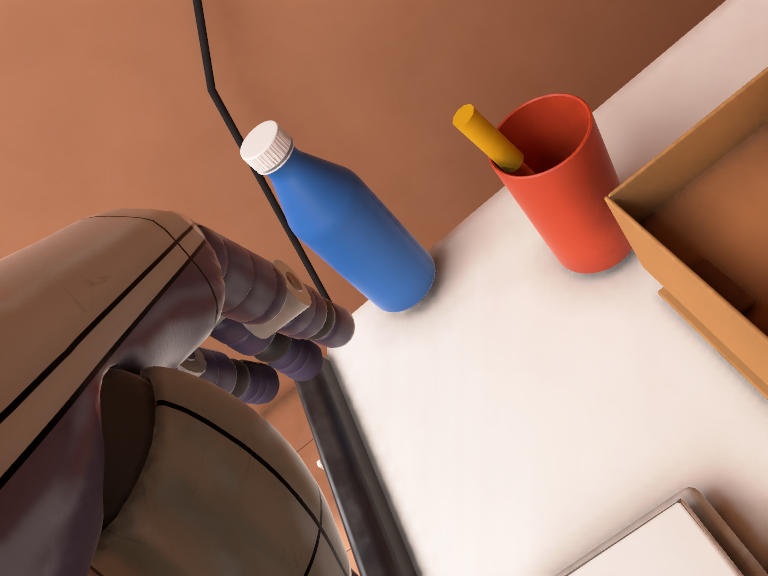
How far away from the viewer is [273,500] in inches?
3.29

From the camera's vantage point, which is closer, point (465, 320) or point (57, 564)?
point (57, 564)

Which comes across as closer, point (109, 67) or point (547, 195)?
point (547, 195)

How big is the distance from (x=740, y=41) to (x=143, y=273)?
61.4 centimetres

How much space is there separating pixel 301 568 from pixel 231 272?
72 millimetres

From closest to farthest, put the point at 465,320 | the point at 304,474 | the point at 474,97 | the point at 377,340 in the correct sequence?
the point at 304,474, the point at 465,320, the point at 377,340, the point at 474,97

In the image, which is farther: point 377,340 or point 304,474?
point 377,340

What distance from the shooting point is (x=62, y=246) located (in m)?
0.095

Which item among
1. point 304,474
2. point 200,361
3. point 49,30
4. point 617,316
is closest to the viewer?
point 304,474

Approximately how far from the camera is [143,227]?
10.9 cm

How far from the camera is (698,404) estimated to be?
434 millimetres

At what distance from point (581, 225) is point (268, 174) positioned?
0.791 feet

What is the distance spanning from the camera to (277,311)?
0.161m

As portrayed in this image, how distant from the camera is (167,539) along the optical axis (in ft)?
0.248

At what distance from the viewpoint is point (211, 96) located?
116.7 cm

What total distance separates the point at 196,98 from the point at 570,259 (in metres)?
0.973

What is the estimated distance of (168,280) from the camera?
4.05 inches

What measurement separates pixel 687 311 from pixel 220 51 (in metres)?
1.034

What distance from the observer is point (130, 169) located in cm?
129.1

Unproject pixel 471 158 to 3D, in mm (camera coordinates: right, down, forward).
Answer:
(222, -329, 1589)

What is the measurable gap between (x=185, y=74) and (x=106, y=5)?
0.175 m

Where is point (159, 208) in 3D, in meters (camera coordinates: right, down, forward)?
(-0.491, -0.174, 1.370)

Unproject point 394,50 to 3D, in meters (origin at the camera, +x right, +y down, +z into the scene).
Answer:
(0.022, -0.504, 1.330)
